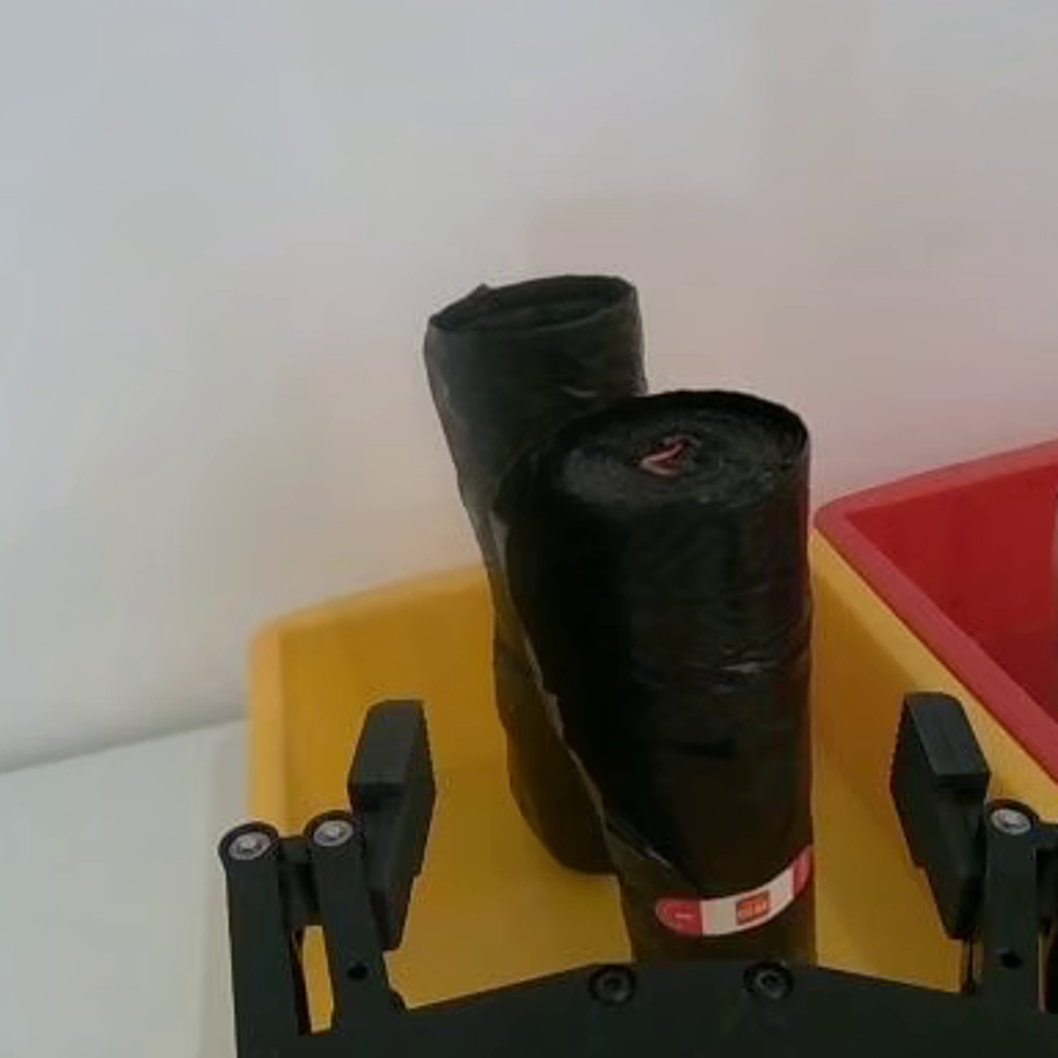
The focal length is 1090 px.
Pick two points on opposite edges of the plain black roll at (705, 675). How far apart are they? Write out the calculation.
Real size ≈ 4.9 cm
Edge pixels: (537, 677), (807, 674)
Apparent size = √((807 - 537)² + (677 - 674)²) = 270 px
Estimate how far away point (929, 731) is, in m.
0.17
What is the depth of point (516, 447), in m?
0.25
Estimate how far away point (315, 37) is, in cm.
30.9
